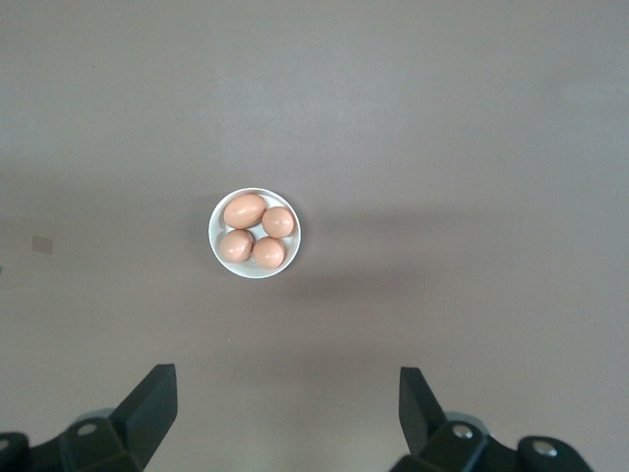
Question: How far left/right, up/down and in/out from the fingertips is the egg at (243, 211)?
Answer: 8.1 centimeters to the left, 5.4 centimeters up and 33.5 centimeters forward.

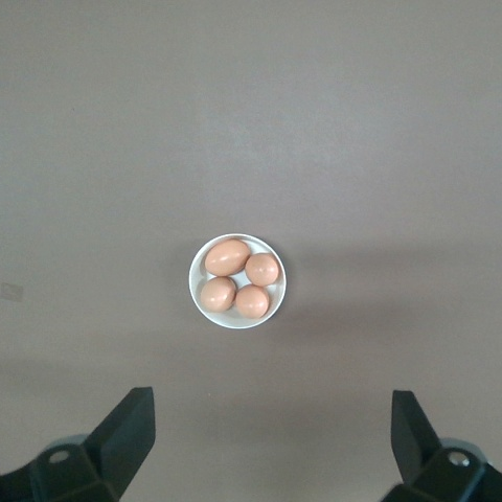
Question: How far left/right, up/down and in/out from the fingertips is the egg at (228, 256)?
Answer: 7.8 centimeters to the left, 1.6 centimeters up and 33.8 centimeters forward.

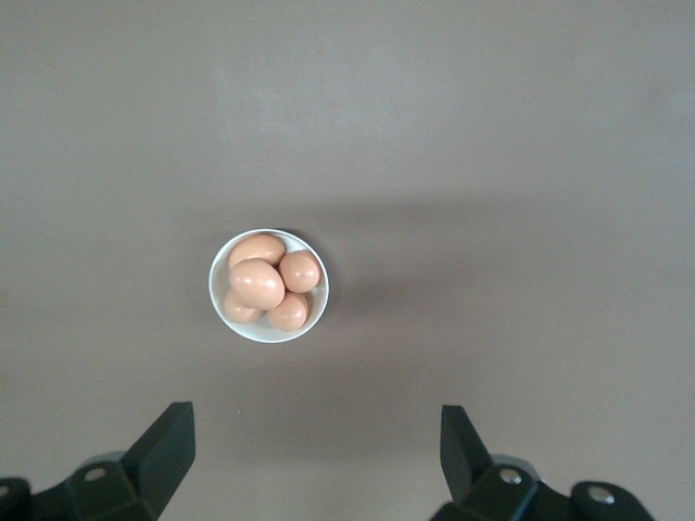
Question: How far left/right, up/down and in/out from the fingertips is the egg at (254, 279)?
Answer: 7.7 centimeters to the left, 1.6 centimeters up and 23.6 centimeters forward.

